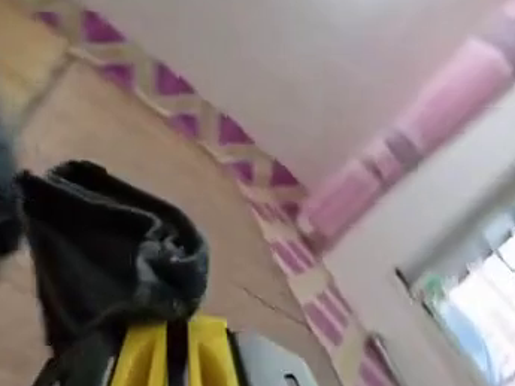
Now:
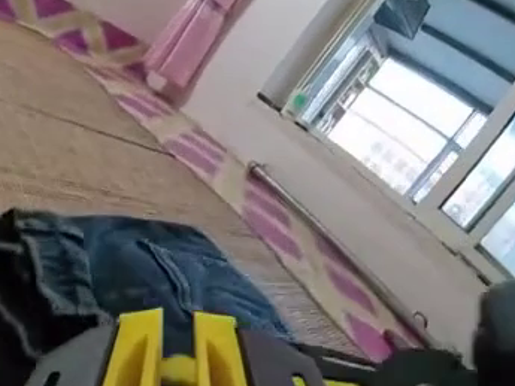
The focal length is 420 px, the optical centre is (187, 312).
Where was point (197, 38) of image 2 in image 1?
[352, 197]
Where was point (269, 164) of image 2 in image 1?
[388, 339]
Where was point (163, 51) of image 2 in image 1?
[319, 203]
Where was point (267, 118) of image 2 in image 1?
[398, 295]
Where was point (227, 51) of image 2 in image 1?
[377, 218]
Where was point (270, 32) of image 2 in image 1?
[420, 211]
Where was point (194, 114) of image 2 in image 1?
[332, 267]
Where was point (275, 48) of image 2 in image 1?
[421, 228]
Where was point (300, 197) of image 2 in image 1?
[408, 378]
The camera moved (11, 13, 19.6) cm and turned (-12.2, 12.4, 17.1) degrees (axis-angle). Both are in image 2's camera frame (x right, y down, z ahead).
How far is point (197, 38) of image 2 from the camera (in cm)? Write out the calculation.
Same point in image 1: (352, 197)
Lens distortion: too large to triangulate
Estimated depth ≈ 174.2 cm
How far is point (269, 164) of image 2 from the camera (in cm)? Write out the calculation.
Same point in image 1: (388, 339)
Lens distortion: too large to triangulate
Estimated depth ≈ 162.8 cm
